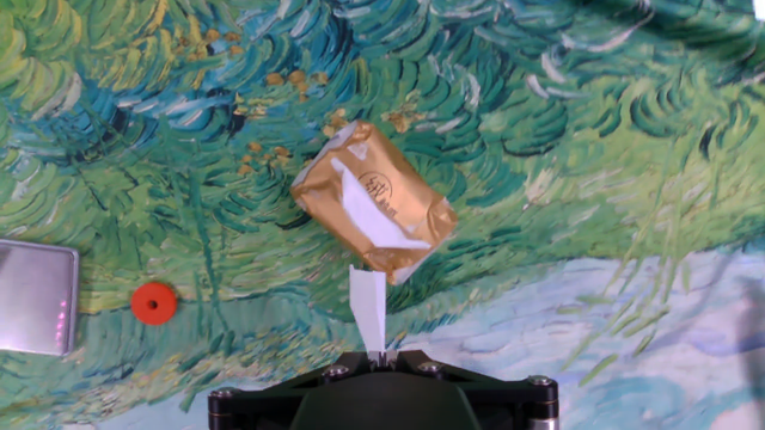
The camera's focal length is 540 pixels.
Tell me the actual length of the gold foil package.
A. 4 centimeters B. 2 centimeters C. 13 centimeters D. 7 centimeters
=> C. 13 centimeters
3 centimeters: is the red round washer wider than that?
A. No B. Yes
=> B. Yes
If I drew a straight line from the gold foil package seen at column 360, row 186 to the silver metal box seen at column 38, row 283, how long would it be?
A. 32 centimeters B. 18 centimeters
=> A. 32 centimeters
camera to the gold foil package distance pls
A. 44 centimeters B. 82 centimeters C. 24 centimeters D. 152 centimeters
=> A. 44 centimeters
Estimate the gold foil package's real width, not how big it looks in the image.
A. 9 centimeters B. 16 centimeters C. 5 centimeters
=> A. 9 centimeters
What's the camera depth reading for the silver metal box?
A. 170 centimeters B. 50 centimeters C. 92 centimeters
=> B. 50 centimeters
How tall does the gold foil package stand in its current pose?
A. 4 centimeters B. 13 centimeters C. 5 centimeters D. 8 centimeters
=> D. 8 centimeters
